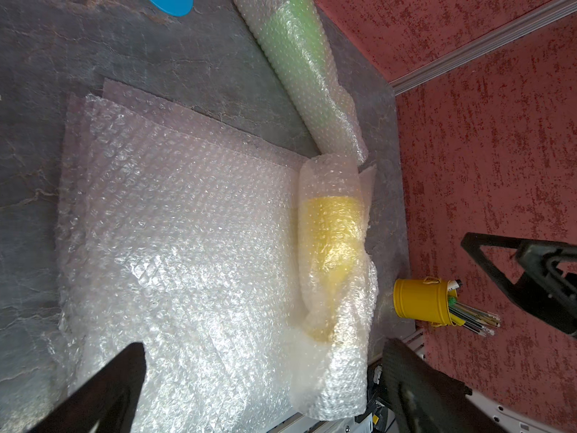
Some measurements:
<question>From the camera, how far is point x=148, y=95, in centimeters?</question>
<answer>Roughly 24.7 centimetres</answer>
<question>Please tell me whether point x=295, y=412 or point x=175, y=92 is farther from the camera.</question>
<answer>Point x=295, y=412</answer>
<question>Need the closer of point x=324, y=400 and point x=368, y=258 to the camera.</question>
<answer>Point x=324, y=400</answer>
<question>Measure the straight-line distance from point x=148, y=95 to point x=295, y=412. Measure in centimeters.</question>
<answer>Roughly 43.3 centimetres</answer>
